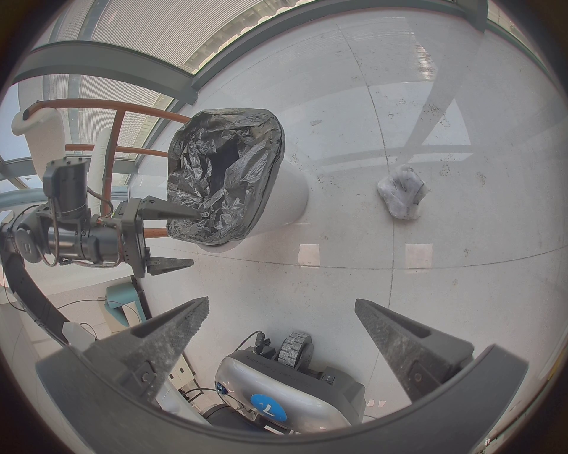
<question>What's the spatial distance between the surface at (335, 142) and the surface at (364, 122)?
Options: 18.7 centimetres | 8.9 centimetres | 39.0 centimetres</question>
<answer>8.9 centimetres</answer>
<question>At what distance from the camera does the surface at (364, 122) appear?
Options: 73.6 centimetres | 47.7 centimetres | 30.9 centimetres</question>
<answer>30.9 centimetres</answer>
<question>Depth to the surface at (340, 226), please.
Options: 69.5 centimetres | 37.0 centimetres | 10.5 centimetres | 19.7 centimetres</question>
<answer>37.0 centimetres</answer>
